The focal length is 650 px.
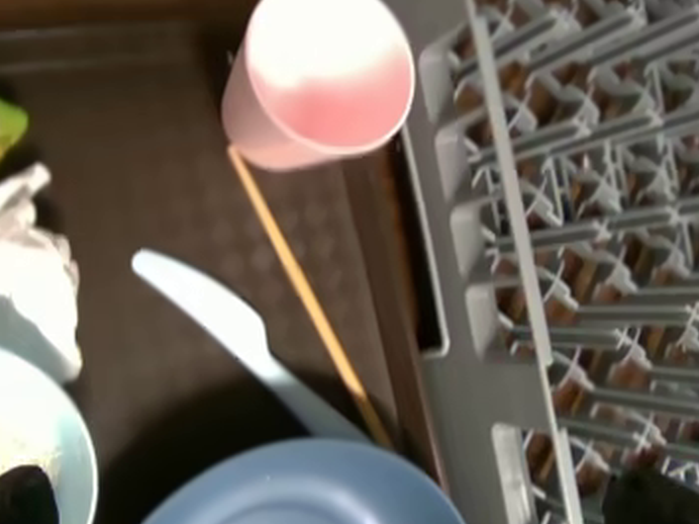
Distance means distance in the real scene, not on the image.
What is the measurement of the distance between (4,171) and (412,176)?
7.68 inches

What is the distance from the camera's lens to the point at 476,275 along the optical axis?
12.48 inches

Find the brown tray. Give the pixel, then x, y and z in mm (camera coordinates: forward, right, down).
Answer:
[135, 155], at (310, -104, -52)

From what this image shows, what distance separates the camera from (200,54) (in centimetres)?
32.7

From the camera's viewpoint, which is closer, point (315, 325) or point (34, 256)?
point (34, 256)

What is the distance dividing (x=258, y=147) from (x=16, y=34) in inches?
4.80

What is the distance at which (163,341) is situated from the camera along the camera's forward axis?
0.307 meters

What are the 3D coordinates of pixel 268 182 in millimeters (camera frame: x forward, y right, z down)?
(336, -42, -41)

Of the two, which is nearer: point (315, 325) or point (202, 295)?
point (202, 295)

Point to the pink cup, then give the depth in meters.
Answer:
[321, 68], 0.304 meters

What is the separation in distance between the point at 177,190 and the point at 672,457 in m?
0.362

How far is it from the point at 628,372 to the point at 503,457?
0.147 meters

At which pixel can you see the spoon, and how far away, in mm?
(234,335), 317 mm

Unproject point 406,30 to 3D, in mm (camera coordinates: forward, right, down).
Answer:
(323, 28, -115)

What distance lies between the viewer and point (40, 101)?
11.56 inches

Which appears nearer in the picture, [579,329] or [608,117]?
[579,329]

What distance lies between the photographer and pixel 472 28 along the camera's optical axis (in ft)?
0.930

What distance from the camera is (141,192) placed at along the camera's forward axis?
309 millimetres

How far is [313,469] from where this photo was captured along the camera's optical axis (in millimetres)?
310

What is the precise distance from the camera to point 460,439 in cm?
34.4
